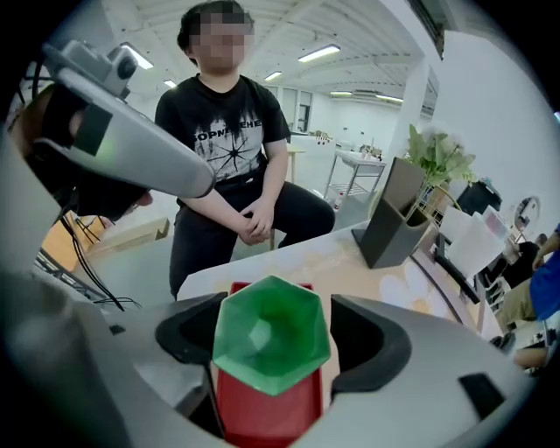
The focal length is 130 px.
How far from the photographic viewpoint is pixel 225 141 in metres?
0.344

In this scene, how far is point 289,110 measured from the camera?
12.206 feet

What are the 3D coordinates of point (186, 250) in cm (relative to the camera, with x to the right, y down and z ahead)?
(-27.0, 6.7, 33.0)

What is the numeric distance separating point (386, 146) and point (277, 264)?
5129 millimetres

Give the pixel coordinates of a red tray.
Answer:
[271,411]

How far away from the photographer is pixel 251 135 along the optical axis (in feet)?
1.239

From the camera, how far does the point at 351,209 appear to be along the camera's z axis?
1.546 metres

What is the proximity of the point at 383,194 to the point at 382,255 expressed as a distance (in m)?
0.091

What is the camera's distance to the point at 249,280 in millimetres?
172

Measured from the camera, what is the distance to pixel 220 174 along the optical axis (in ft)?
1.288

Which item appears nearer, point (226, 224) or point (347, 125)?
point (226, 224)

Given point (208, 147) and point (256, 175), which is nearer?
point (208, 147)

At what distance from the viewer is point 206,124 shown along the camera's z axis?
0.291m

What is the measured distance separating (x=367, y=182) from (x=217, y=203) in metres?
2.476

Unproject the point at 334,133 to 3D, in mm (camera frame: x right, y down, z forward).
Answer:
(2119, -3686, 4305)

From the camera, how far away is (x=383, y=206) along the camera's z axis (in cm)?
16.2

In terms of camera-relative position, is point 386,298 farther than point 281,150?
No

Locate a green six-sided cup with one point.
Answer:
[271,337]

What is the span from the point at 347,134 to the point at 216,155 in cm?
576.2
